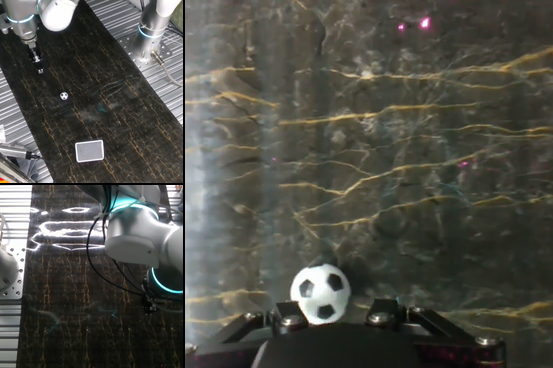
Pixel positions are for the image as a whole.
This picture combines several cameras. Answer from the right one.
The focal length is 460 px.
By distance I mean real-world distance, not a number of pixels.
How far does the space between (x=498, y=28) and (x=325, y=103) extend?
0.373 feet

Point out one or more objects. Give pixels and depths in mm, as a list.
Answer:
- ball (320,292): 264 mm

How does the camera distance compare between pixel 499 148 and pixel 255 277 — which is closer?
pixel 499 148

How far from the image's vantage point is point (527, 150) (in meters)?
0.281

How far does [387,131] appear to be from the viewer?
0.290 m

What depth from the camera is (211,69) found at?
0.302 metres

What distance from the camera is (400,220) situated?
29.1 centimetres

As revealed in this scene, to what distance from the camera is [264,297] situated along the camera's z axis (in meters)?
0.304

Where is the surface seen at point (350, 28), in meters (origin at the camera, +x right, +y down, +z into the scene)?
(-0.011, -0.098, 0.291)

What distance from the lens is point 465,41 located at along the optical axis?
0.283 m

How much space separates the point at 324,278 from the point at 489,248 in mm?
102

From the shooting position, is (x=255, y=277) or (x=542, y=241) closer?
(x=542, y=241)

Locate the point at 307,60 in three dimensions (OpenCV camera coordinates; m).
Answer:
(-0.040, -0.079, 0.295)

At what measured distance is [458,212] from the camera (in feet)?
0.942

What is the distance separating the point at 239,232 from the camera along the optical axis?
0.304 meters
